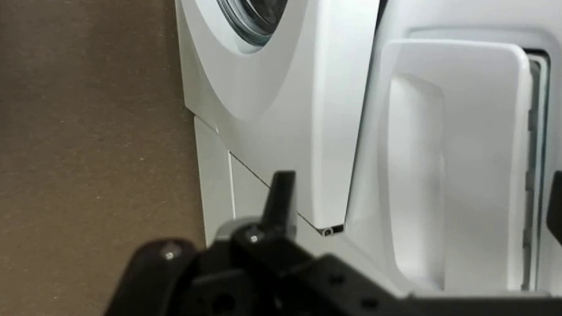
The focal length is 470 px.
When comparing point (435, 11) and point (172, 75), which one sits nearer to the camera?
point (435, 11)

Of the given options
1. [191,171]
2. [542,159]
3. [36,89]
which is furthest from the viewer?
[191,171]

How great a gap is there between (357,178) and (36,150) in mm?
720

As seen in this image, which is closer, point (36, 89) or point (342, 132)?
point (342, 132)

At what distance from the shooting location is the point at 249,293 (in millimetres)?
118

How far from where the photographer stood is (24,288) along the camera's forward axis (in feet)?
2.936

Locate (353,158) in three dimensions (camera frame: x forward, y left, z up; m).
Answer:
(0.283, -0.044, 0.000)

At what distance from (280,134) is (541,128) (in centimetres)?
18.1

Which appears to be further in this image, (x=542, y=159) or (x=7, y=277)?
(x=7, y=277)

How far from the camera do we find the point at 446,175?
21.4 cm

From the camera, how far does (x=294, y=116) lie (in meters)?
0.291

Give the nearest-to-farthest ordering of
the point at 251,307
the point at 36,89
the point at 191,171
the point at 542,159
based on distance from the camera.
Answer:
the point at 251,307
the point at 542,159
the point at 36,89
the point at 191,171

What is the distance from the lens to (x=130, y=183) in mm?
914

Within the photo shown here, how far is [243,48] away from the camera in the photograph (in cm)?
41.9

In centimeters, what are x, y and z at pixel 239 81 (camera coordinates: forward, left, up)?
(40.1, 3.4, 6.5)

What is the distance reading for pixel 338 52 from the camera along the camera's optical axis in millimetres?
241

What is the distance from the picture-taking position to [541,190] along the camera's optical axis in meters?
0.181

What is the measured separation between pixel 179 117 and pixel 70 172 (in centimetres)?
20.9

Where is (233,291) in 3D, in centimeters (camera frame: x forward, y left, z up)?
(11.7, 1.1, -3.2)

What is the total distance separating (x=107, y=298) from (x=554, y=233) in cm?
93.5

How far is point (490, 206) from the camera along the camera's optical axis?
0.635ft

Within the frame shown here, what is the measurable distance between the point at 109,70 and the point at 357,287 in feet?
2.774

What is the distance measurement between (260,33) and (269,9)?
0.045 metres
